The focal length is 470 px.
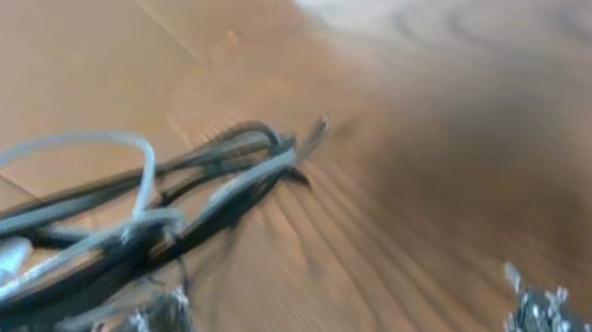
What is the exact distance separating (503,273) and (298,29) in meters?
0.54

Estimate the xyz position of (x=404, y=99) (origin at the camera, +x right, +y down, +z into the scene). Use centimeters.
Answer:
(8.8, -5.4, 37.6)

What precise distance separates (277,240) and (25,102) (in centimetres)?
66.4

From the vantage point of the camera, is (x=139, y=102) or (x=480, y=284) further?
(x=139, y=102)

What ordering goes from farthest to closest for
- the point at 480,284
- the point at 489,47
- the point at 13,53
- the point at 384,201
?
1. the point at 13,53
2. the point at 489,47
3. the point at 384,201
4. the point at 480,284

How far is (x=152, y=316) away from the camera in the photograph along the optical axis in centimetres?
8.9

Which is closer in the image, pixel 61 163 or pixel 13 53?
pixel 13 53

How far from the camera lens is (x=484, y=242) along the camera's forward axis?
0.24 meters

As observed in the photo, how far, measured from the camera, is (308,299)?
0.31m

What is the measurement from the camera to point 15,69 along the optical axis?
0.82 meters

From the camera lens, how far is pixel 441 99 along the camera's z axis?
0.34 m

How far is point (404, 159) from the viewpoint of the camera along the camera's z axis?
329 mm

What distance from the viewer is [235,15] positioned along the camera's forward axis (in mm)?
930

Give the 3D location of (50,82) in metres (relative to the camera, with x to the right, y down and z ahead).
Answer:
(-0.419, -0.144, 0.848)

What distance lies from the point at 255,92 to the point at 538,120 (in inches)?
16.72

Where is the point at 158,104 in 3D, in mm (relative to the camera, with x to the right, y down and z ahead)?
(-258, -118, 923)

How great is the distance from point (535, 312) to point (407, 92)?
0.32 m

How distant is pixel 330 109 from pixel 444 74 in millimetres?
127

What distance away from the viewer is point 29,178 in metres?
0.88

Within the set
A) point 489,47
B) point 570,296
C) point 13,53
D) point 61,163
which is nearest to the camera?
point 570,296

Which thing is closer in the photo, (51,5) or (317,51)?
(317,51)

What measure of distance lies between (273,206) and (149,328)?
330 millimetres

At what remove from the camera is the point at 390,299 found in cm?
26.1
